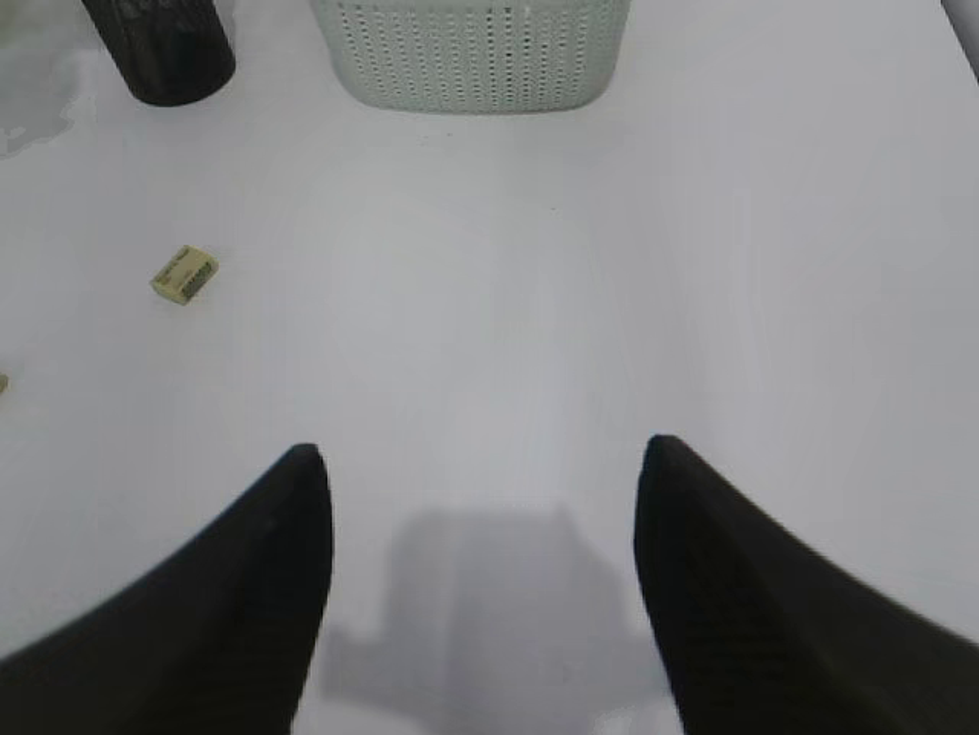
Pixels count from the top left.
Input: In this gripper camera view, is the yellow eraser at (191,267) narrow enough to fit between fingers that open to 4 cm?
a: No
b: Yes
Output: b
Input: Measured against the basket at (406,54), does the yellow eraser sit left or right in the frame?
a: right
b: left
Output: b
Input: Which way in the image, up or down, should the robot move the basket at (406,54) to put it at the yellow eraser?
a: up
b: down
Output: b
